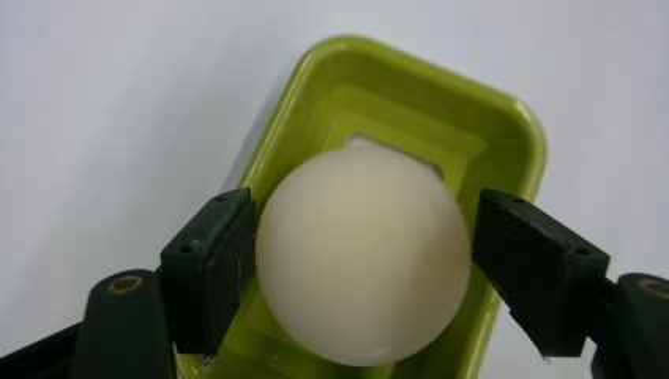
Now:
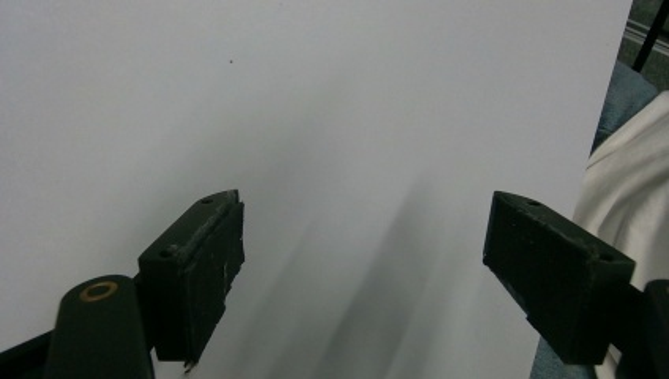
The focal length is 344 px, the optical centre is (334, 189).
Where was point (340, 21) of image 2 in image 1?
out of view
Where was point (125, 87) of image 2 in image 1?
out of view
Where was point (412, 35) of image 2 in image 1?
out of view
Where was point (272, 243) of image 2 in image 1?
out of view
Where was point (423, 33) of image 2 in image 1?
out of view
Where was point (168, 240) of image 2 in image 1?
on the gripper
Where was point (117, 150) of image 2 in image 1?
out of view
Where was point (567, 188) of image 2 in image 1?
out of view
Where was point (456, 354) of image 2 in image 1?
out of view
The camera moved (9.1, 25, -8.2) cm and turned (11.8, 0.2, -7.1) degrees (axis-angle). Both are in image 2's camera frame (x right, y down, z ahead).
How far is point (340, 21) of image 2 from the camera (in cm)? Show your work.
In image 1: out of view, so can't triangulate
Depth by eye ≈ 18.4 cm
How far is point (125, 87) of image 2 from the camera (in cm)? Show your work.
In image 1: out of view, so can't triangulate
Depth by eye ≈ 15.9 cm
